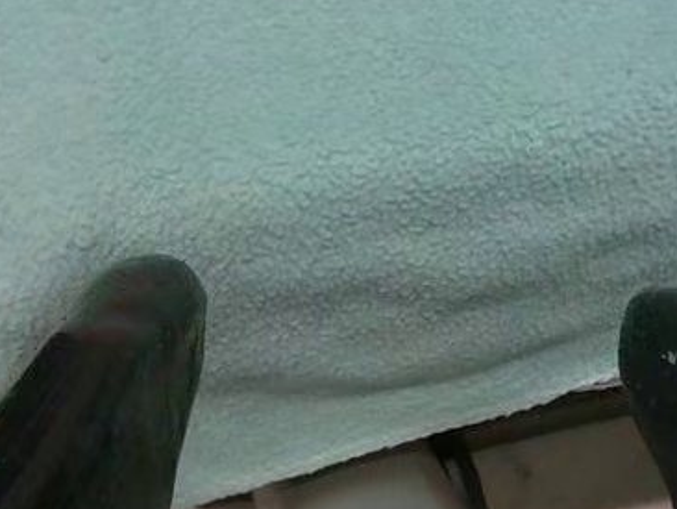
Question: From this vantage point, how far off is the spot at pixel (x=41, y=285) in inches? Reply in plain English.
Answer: It's 6.2 inches away.

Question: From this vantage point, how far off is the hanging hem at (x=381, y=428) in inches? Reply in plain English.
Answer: It's 8.1 inches away.

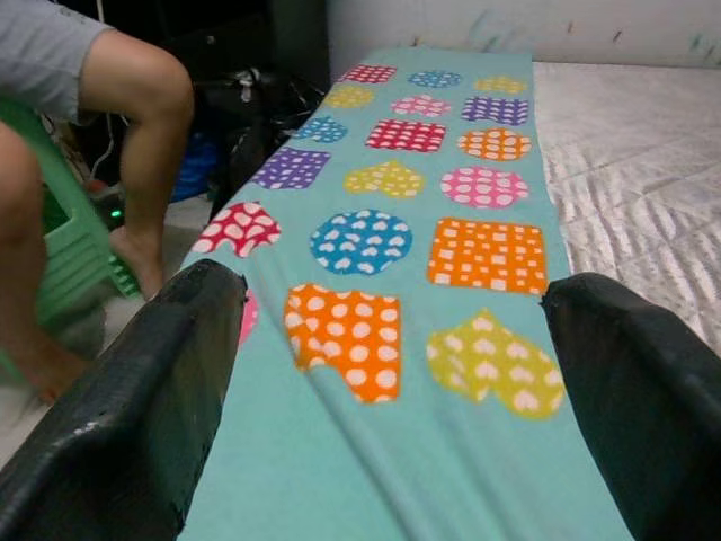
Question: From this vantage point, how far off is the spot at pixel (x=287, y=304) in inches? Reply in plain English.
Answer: It's 18.2 inches away.

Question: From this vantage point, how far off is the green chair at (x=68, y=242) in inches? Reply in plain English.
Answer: It's 37.0 inches away.

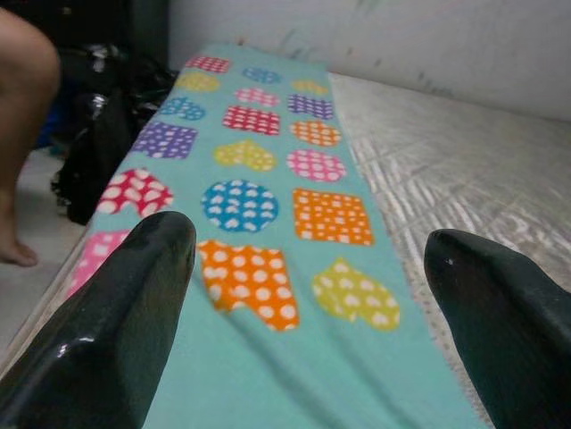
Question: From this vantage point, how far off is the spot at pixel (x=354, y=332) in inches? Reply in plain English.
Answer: It's 17.2 inches away.

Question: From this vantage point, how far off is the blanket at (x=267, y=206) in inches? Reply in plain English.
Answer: It's 23.9 inches away.

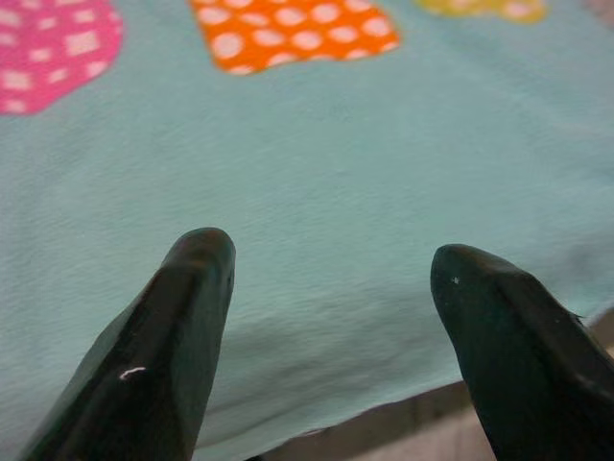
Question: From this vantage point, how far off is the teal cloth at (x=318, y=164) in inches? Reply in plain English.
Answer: It's 7.9 inches away.

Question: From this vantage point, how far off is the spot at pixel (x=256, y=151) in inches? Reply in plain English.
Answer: It's 7.9 inches away.

